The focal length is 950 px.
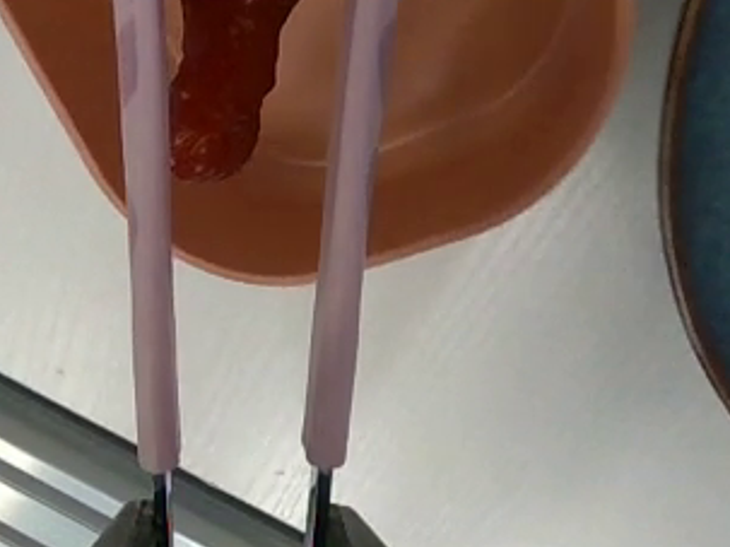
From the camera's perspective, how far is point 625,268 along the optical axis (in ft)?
0.717

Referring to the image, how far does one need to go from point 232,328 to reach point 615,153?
104 mm

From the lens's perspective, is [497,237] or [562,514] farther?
[562,514]

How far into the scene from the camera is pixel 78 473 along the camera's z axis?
28.7 centimetres

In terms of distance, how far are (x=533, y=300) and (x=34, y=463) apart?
166 mm

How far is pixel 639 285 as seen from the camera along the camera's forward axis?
0.721ft

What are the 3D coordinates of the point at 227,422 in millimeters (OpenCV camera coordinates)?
(-39, 42, 264)

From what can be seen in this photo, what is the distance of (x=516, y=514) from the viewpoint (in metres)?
0.259

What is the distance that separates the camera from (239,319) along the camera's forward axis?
0.810ft

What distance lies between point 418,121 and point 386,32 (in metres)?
0.087

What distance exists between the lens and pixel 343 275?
0.425ft

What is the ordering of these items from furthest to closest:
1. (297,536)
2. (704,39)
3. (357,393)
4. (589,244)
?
(297,536) > (357,393) > (589,244) > (704,39)

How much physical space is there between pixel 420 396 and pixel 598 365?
0.147ft

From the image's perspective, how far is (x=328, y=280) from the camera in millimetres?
130

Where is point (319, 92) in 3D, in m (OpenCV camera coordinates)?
(-0.010, -0.038, 0.207)

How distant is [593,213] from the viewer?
214 millimetres

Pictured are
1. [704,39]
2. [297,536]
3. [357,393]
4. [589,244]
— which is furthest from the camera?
[297,536]

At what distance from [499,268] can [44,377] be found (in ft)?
0.451

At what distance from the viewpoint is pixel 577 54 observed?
177mm

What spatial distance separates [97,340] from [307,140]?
92 millimetres

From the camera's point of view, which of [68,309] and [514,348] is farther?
[68,309]

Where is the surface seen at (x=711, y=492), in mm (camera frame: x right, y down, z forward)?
(87, 55, 242)
